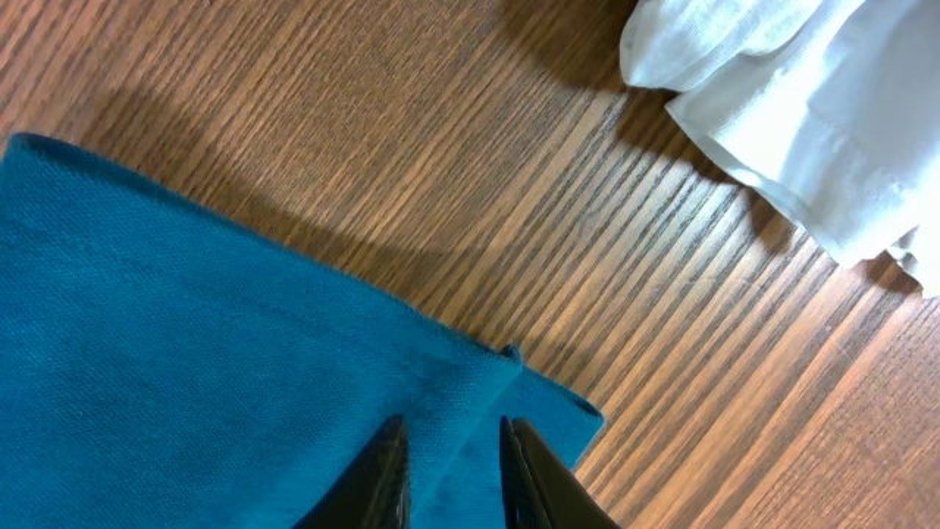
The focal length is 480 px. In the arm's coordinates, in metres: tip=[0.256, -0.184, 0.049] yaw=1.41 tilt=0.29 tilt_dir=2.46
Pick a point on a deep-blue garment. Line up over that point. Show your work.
Deep-blue garment: pixel (210, 365)
Spot straight below the gripper: (441, 350)
Offset right in the picture ~ -0.066 m
Offset up in the picture ~ -0.003 m
Picture right, in the arm's axes = (cos(yaw), sin(yaw)) = (cos(1.41), sin(1.41)) = (0.160, 0.987)
Picture up, in the arm's axes = (-sin(yaw), cos(yaw)) = (-0.987, 0.160)
Move = offset right * picture right + offset up * picture up = -0.066 * (0.160, 0.987) + (-0.003) * (-0.987, 0.160) = (-0.008, -0.066) m
Goal = tip + move = (0.256, -0.184) + (-0.008, -0.066) = (0.248, -0.250) m
Distance to move = sqrt((-0.008)**2 + (-0.066)**2) = 0.066 m
Already lined up (within 0.02 m)? 0.066 >= 0.02, so no
